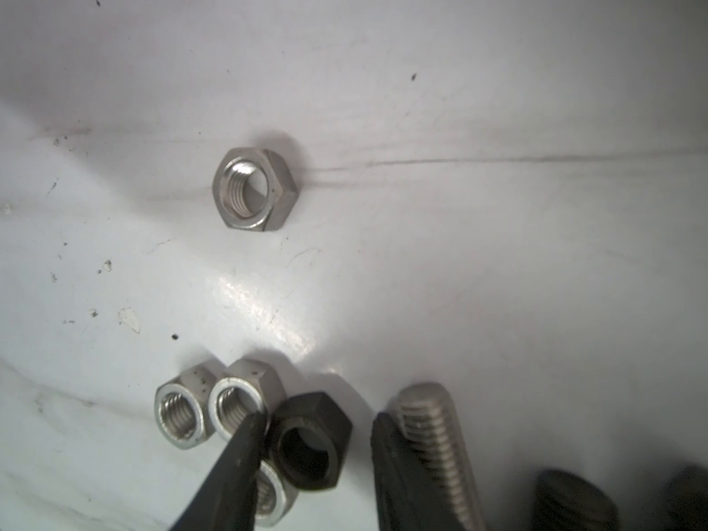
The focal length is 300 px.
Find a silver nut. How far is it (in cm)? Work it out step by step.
Location: (268, 212)
Endpoints: (213, 184), (298, 194)
Span in the image = sqrt((298 - 213)^2 + (194 - 184)^2) = 86 px
Physical span: about 2.7 cm
Distance = focal length * physical span / span in the image = 300 * 2.7 / 86 = 9.4 cm
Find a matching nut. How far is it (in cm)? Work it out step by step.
Location: (249, 389)
Endpoints: (208, 415), (276, 372)
Span in the image = sqrt((276 - 208)^2 + (415 - 372)^2) = 80 px
Physical span: about 2.7 cm
Distance = focal length * physical span / span in the image = 300 * 2.7 / 80 = 10.1 cm
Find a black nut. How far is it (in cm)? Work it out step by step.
Location: (310, 431)
Endpoints: (270, 430), (347, 449)
Span in the image = sqrt((347 - 270)^2 + (449 - 430)^2) = 79 px
Physical span: about 2.5 cm
Distance = focal length * physical span / span in the image = 300 * 2.5 / 79 = 9.5 cm
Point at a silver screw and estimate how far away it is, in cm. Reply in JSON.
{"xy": [424, 408], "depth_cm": 7.9}
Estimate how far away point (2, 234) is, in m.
0.159
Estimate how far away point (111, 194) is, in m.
0.129
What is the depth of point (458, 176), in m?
0.083
